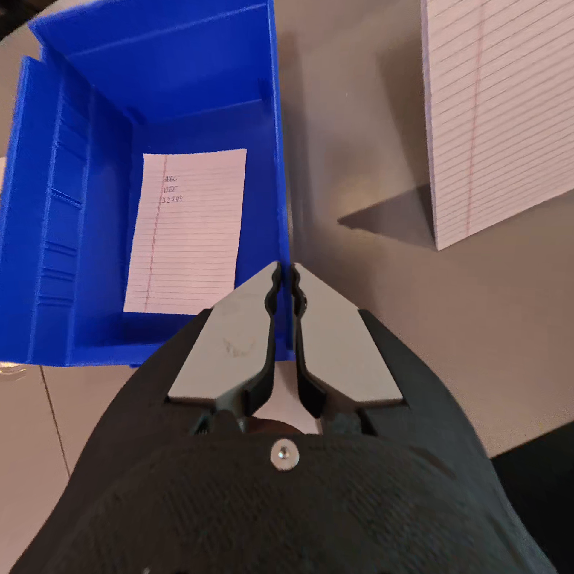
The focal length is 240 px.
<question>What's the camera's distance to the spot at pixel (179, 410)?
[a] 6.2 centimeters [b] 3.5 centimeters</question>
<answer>[a] 6.2 centimeters</answer>
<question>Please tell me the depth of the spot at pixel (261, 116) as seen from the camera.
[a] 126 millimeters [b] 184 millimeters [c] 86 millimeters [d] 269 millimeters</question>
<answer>[d] 269 millimeters</answer>
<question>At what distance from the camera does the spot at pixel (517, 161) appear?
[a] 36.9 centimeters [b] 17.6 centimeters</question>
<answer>[b] 17.6 centimeters</answer>
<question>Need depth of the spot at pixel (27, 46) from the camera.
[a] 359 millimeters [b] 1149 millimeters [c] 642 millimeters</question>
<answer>[a] 359 millimeters</answer>
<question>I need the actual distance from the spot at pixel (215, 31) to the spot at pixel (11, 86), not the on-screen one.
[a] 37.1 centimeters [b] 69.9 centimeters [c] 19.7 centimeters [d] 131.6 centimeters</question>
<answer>[a] 37.1 centimeters</answer>
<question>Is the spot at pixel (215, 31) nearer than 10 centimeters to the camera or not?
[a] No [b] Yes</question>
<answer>[a] No</answer>
